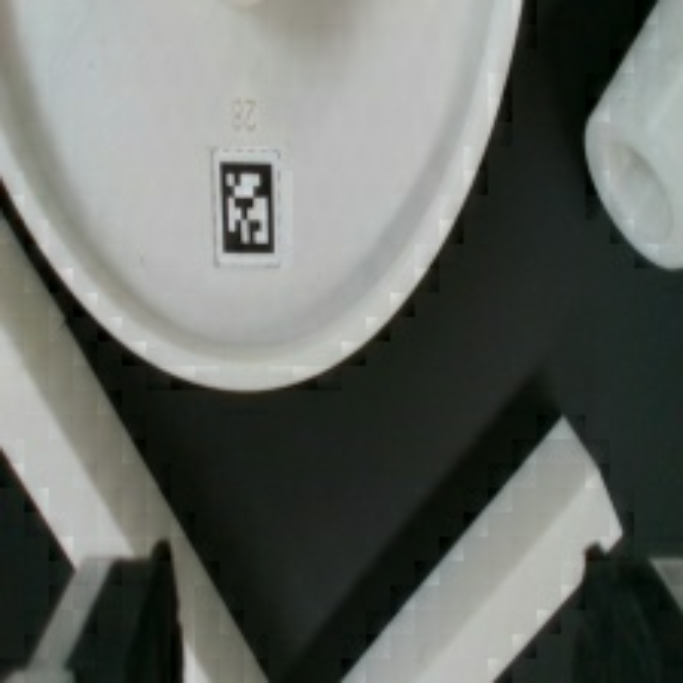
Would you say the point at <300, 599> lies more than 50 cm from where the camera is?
no
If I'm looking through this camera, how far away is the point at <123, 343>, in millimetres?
184 mm
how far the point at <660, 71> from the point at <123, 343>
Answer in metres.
0.197 m
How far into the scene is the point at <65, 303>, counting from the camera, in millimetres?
192 mm
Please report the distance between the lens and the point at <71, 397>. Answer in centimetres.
17.7 cm
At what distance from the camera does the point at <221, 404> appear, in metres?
0.203 m
